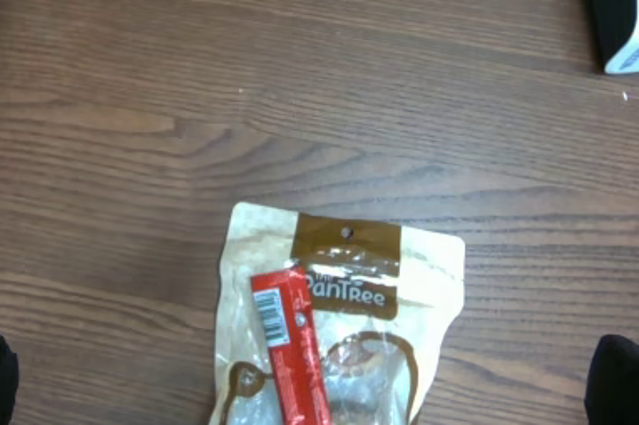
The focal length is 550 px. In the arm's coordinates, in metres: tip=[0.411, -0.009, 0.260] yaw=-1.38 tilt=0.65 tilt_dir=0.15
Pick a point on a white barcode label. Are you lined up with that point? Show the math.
White barcode label: at (268, 298)
Where the gripper would land, going straight down: (279, 307)
Error right in the picture ≈ -0.006 m
Error up in the picture ≈ 0.005 m
Picture right, in the arm's axes = (cos(yaw), sin(yaw)) = (cos(-1.38), sin(-1.38)) = (0.190, -0.982)
Picture up, in the arm's axes = (-sin(yaw), cos(yaw)) = (0.982, 0.190)
Move = error right × picture right + error up × picture up = -0.006 × (0.190, -0.982) + 0.005 × (0.982, 0.190) = (0.004, 0.007) m
Target = tip + move = (0.411, -0.009) + (0.004, 0.007) = (0.415, -0.002) m
Length of the move = √(0.004² + 0.007²) = 0.008 m
Lined up (within 0.02 m)? 0.008 < 0.02, so yes
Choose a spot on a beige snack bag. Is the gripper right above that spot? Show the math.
Beige snack bag: at (383, 266)
Where the gripper would land, going straight down: (279, 307)
Error right in the picture ≈ 0.067 m
Error up in the picture ≈ 0.025 m
Picture right, in the arm's axes = (cos(yaw), sin(yaw)) = (cos(-1.38), sin(-1.38)) = (0.190, -0.982)
Picture up, in the arm's axes = (-sin(yaw), cos(yaw)) = (0.982, 0.190)
Move = error right × picture right + error up × picture up = 0.067 × (0.190, -0.982) + 0.025 × (0.982, 0.190) = (0.037, -0.061) m
Target = tip + move = (0.411, -0.009) + (0.037, -0.061) = (0.448, -0.070) m
Length of the move = √(0.037² + (-0.061)²) = 0.071 m
Lined up (within 0.02 m)? 0.071 ≥ 0.02, so no
